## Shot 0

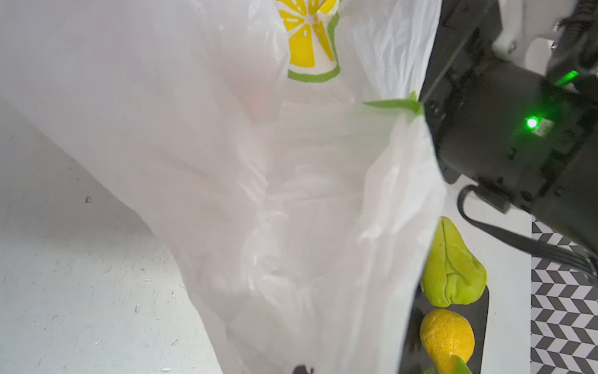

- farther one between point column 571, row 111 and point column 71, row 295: point column 71, row 295
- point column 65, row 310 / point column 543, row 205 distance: 0.241 m
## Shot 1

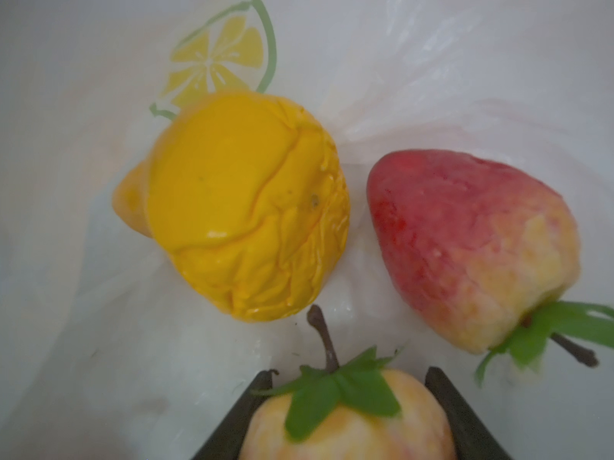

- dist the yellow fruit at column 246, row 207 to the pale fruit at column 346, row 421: 0.052 m
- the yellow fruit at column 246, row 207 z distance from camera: 0.064 m
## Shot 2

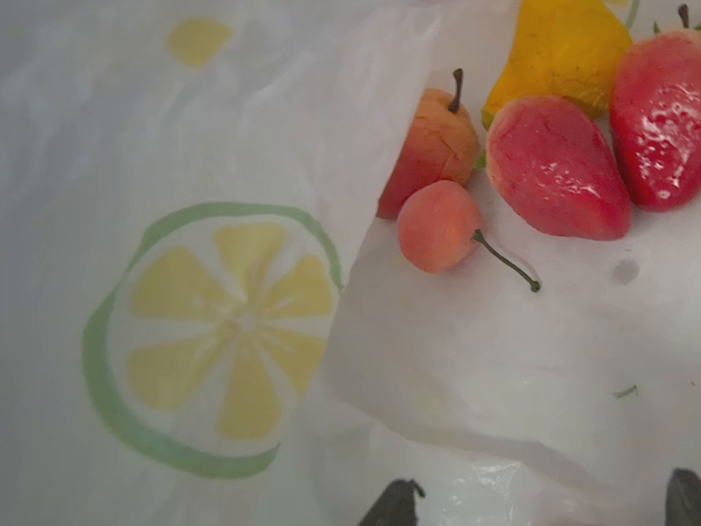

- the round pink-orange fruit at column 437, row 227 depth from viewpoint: 0.207 m
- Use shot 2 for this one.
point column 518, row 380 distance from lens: 0.185 m
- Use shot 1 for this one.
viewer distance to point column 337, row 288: 0.114 m
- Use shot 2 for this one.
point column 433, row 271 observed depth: 0.216 m
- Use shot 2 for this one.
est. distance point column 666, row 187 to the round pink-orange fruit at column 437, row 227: 0.096 m
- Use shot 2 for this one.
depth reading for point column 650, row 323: 0.164 m
